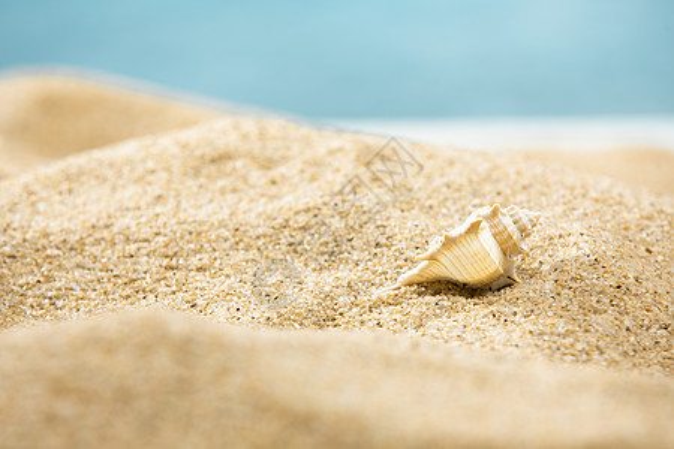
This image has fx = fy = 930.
How long is the conch shell at [477, 250], measured along its longest visible side (cm)? Just the number. 4.8
What is the distance between the camera and the conch shell at [477, 250] (cm)? Just the number. 26.0
